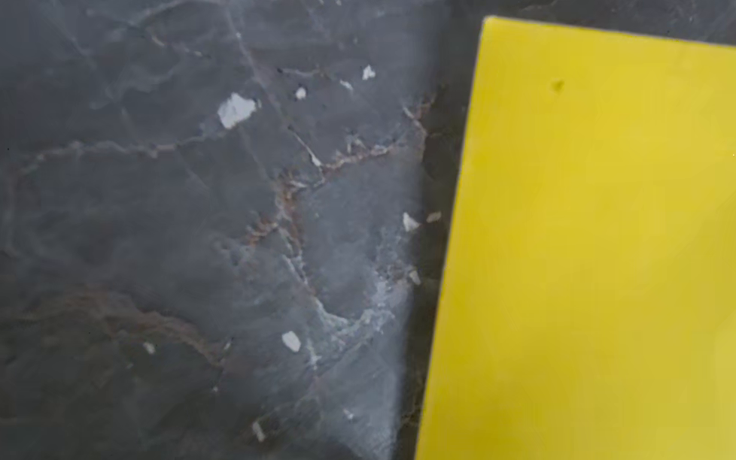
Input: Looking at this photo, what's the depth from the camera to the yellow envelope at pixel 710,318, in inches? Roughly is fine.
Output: 3
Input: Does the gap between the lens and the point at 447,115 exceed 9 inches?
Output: no
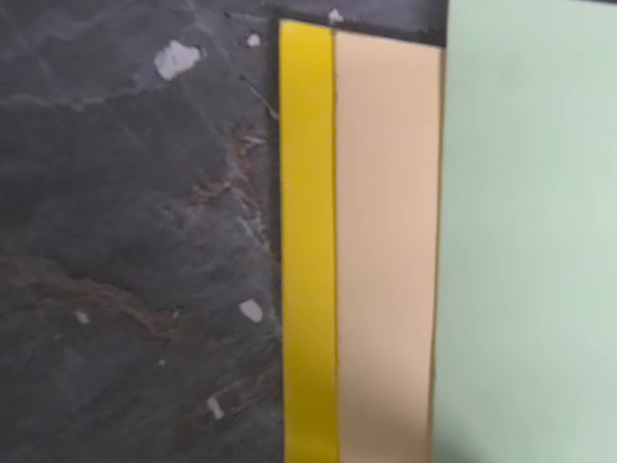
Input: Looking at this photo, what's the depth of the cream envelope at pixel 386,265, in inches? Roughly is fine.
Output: 3
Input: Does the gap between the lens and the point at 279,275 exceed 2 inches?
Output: yes
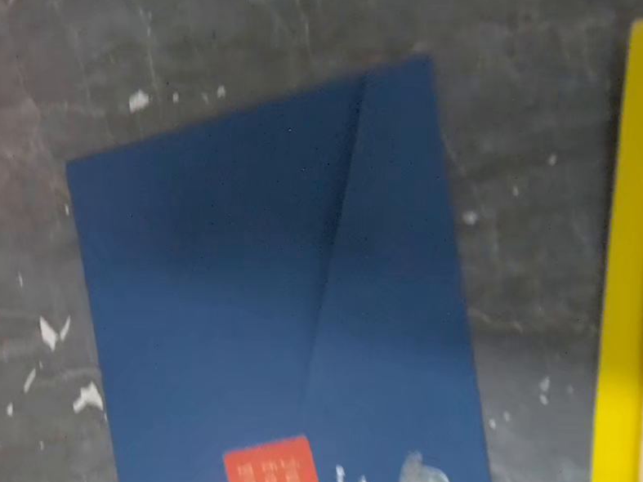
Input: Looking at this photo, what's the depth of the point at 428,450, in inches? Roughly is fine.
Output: 6
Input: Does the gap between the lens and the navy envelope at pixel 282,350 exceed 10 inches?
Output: no
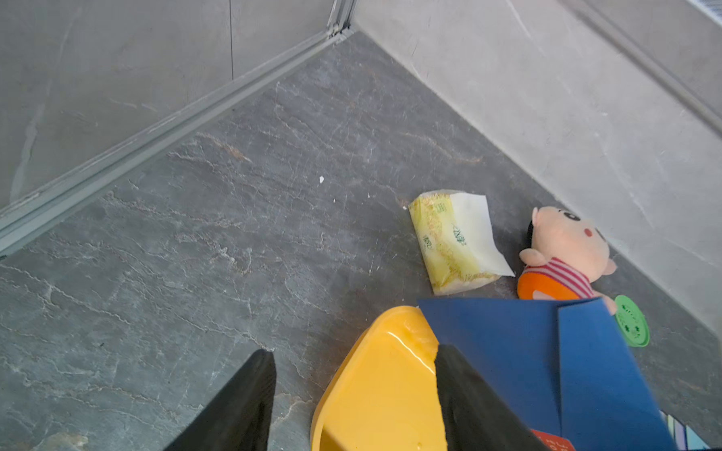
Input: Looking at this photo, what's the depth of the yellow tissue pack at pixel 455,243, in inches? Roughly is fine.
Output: 14
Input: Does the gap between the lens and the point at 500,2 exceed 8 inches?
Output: yes
